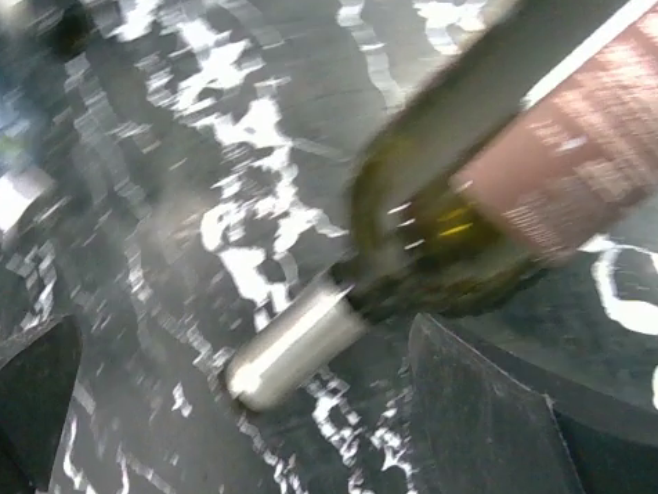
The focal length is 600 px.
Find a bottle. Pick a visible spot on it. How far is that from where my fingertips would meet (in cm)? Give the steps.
Where the fingertips would meet: pixel (245, 329), depth ≈ 14.9 cm
Bottle: pixel (655, 38), depth ≈ 14.7 cm
Forward = object depth - fingertip depth = 14.7 - 14.9 = -0.2 cm
Right of the fingertips ≈ 10.2 cm
Down from the fingertips ≈ -7.2 cm
Distance = √(forward² + right² + down²) = √((-0.2)² + 10.2² + (-7.2)²) = 12.5 cm
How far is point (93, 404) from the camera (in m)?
0.349
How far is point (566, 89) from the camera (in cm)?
15.5
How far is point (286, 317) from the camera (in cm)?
23.2
